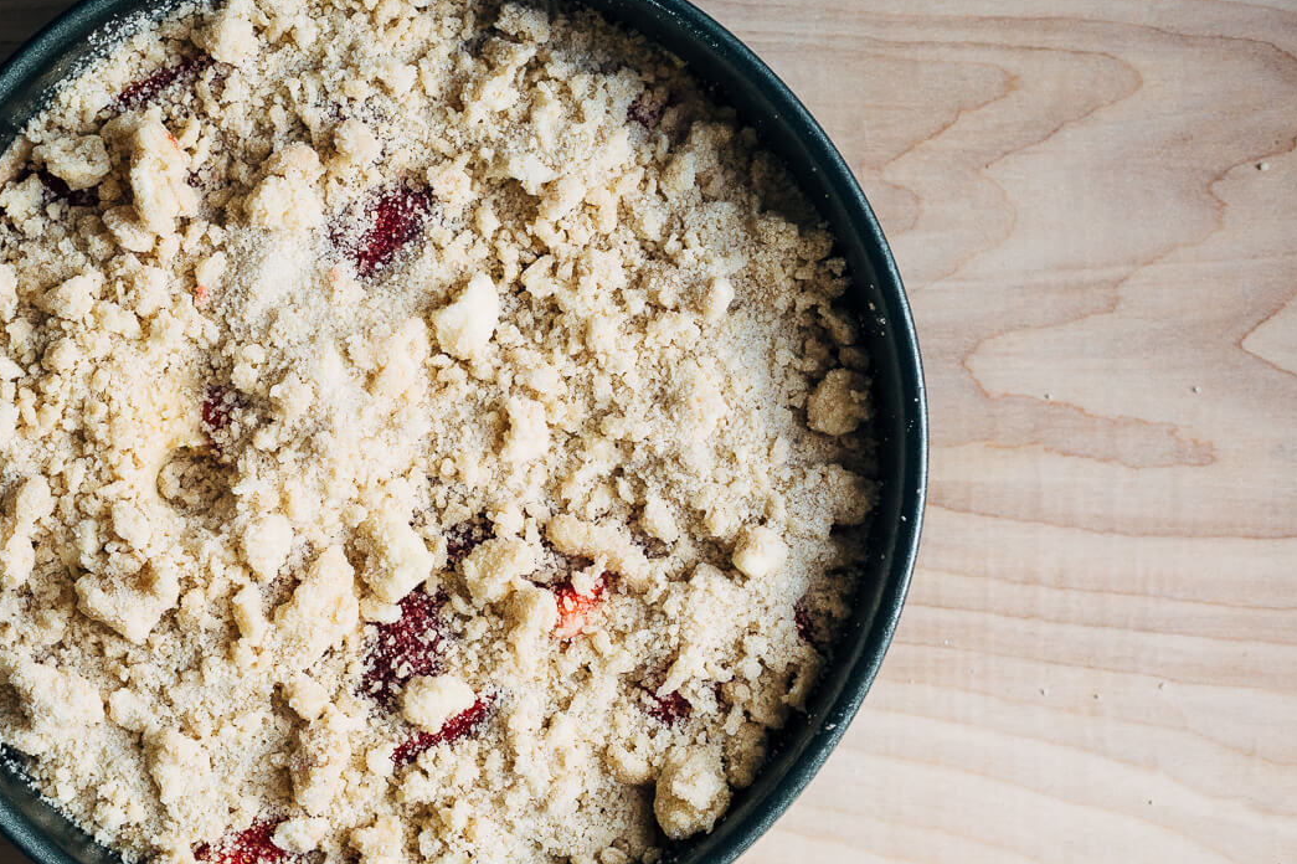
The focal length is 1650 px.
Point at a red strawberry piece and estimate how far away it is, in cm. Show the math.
Location: (403, 648)
Edge pixels: (375, 699), (432, 597)
Size in pixels = sqrt((432 - 375)^2 + (699 - 597)^2) = 117 px
True size: about 2.7 cm
Distance = focal length * true size / size in pixels = 1650 * 2.7 / 117 = 38.1 cm
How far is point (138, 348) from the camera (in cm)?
37.0
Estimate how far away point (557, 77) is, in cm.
38.1
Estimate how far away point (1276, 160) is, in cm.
43.7
